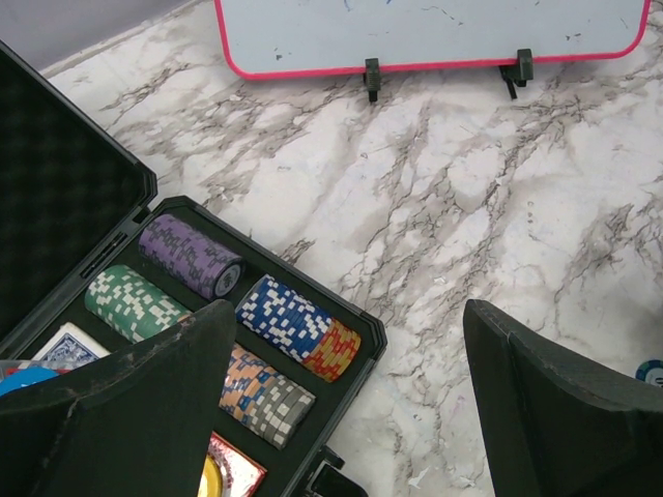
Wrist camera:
**Question:** Does the camera see the surface at 293,289 at a greater distance than the surface at 627,408? Answer yes or no.
**Answer:** Yes

**Question:** Say the depth of the surface at 121,52. Round it.
**Answer:** 51cm

**Question:** What is the distance between the camera and the surface at 463,432? Round it.
**Answer:** 33cm

**Question:** Can you tell how far the surface at 209,55 is from the camera? Round it.
**Answer:** 50cm

**Question:** From this vantage point, how far off is the surface at 295,181? Round it.
**Answer:** 43cm

